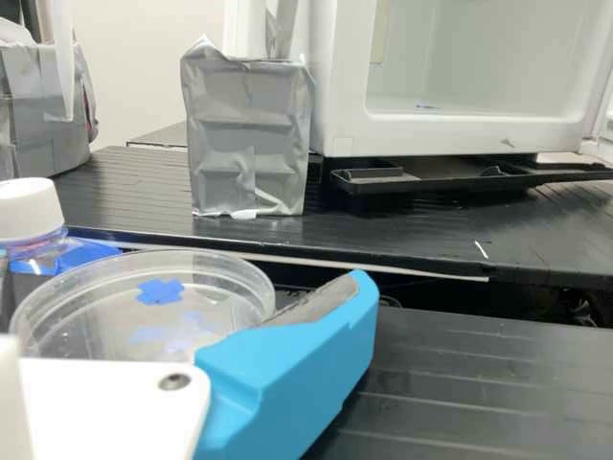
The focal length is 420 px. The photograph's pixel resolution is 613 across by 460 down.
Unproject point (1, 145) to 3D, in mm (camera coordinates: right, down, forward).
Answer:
(-248, -68, 340)

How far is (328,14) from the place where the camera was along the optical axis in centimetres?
31.8

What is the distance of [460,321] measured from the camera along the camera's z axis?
0.196 metres

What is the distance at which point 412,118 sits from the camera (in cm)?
36.4

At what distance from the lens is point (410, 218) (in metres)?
0.337

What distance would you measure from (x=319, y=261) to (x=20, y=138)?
0.275 meters

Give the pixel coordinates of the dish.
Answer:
(97,309)

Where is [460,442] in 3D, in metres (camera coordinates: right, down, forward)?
(0.048, 0.068, 0.135)

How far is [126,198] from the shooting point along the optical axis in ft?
1.166

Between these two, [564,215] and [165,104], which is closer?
[564,215]

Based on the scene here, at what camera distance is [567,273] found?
258 millimetres

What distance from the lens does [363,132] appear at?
349 mm

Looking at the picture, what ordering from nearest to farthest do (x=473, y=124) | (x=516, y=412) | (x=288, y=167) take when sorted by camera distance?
(x=516, y=412)
(x=288, y=167)
(x=473, y=124)

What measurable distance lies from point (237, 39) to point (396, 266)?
0.183m

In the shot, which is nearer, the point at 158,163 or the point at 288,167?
the point at 288,167

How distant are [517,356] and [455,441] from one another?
58mm

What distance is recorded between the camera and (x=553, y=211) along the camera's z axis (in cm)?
36.9

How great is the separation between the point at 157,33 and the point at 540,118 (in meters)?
0.900
